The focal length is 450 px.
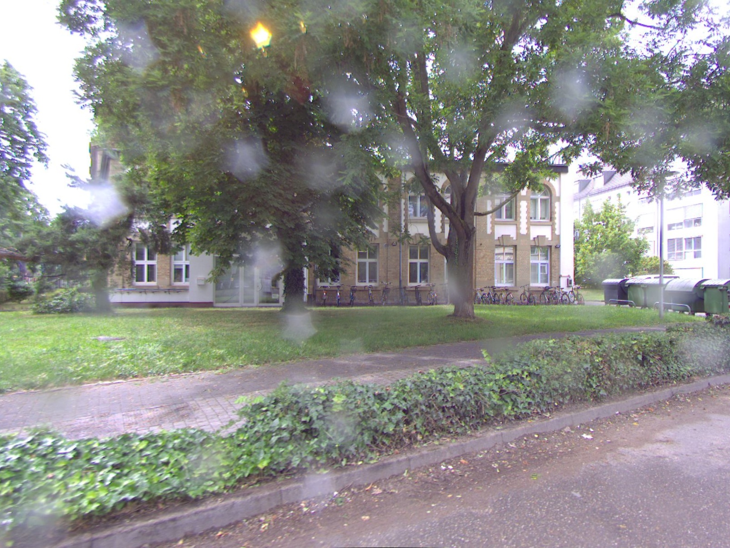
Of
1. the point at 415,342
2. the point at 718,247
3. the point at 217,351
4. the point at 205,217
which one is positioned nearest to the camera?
the point at 217,351

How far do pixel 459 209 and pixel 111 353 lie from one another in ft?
28.3

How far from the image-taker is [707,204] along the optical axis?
41934 mm

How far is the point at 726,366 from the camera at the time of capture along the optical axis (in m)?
6.38

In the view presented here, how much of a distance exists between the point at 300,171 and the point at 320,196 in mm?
886

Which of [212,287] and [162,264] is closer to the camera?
[212,287]

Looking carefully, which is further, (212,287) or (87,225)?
(212,287)

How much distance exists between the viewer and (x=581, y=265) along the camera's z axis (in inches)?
1504

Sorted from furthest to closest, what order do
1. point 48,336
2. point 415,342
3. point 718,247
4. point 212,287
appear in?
1. point 718,247
2. point 212,287
3. point 48,336
4. point 415,342

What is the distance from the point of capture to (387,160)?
17.1ft

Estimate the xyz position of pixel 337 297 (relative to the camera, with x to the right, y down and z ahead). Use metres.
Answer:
(-1.47, 1.25, 24.73)

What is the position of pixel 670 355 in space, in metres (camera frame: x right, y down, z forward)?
(4.10, 1.05, 5.81)

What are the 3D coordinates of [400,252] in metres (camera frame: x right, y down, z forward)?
(1.99, -1.16, 25.00)

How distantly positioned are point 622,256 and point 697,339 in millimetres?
36279

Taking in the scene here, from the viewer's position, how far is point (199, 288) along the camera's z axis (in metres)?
22.5

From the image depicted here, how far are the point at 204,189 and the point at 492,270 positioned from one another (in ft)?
60.7

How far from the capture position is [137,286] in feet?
77.8

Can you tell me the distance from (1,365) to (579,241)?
1568 inches

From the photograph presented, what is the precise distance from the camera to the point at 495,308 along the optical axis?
1576 centimetres

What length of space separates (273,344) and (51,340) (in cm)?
464

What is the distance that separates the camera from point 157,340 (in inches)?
350

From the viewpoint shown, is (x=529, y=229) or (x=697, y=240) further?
(x=697, y=240)

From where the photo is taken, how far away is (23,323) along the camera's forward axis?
1268 centimetres
